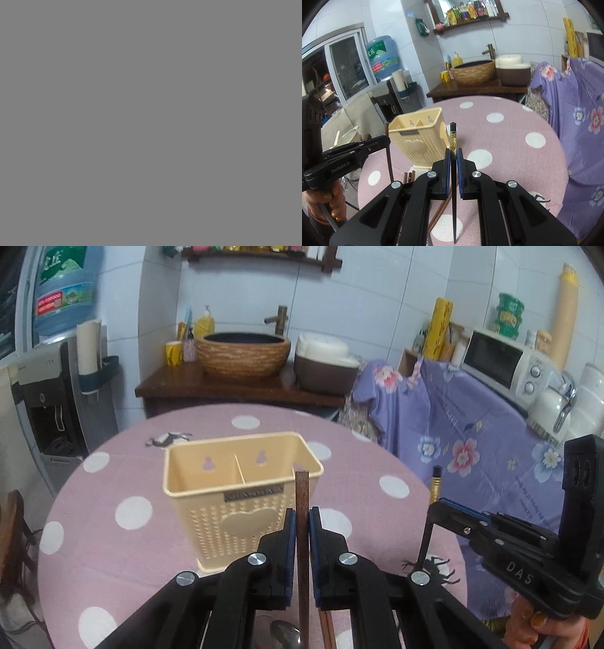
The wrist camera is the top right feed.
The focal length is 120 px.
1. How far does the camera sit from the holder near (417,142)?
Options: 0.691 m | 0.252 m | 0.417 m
0.252 m
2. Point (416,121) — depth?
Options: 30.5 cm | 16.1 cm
30.5 cm
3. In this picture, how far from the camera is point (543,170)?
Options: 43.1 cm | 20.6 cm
20.6 cm
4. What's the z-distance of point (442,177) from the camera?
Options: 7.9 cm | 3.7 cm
7.9 cm
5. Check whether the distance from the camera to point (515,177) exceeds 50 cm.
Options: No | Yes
No
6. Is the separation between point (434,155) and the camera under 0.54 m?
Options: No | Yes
Yes
